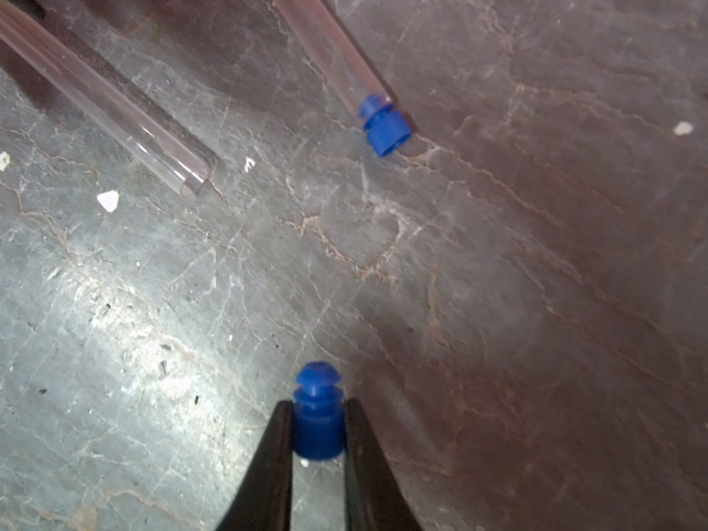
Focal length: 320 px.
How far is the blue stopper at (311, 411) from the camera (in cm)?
9.0
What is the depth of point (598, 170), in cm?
13.6
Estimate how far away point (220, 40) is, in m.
0.141
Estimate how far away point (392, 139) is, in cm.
12.5
